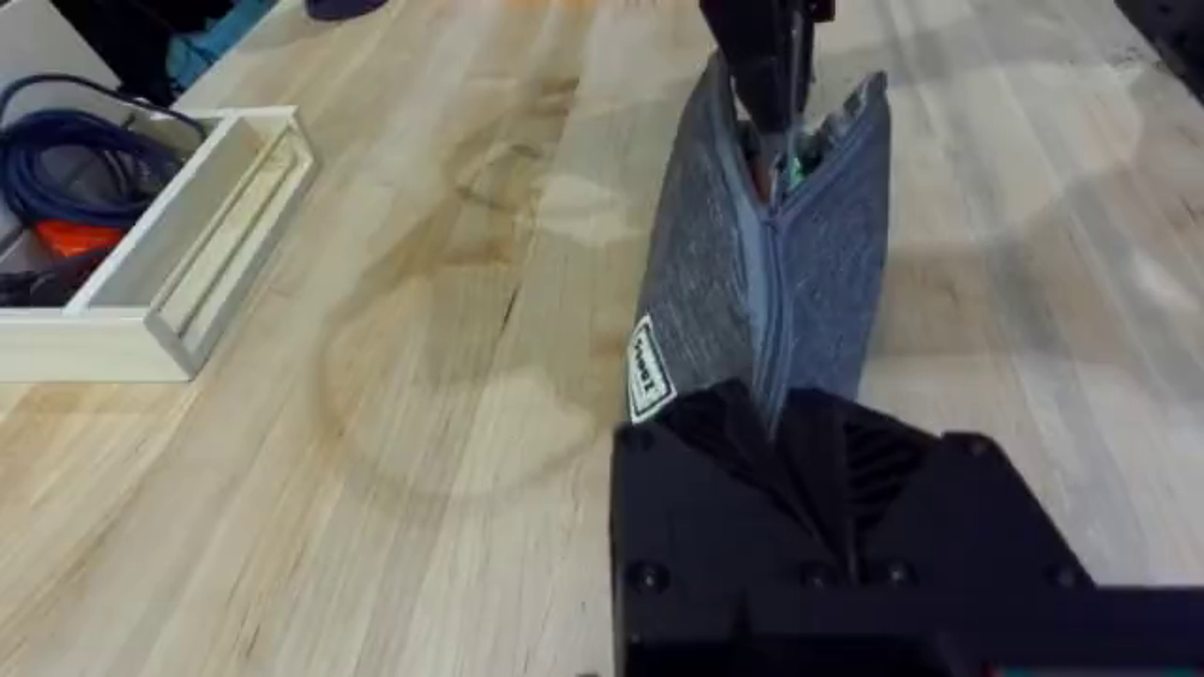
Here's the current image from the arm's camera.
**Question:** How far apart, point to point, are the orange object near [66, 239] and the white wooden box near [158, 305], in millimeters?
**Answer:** 74 mm

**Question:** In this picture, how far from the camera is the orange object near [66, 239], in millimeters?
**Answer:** 344 mm

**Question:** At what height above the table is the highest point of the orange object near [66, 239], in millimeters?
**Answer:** 44 mm

